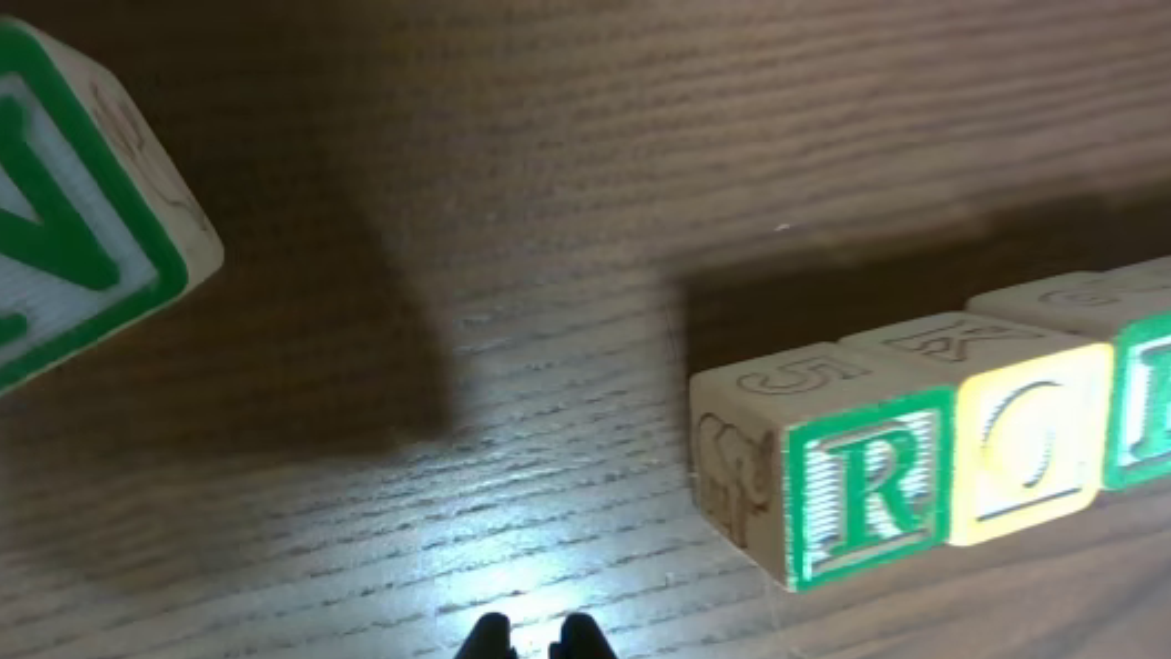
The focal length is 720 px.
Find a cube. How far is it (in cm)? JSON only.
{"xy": [1027, 373], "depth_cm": 10.9}
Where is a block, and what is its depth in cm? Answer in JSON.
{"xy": [14, 231], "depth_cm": 7.0}
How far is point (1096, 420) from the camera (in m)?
0.114
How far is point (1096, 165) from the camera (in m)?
0.138
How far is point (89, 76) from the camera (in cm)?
7.9
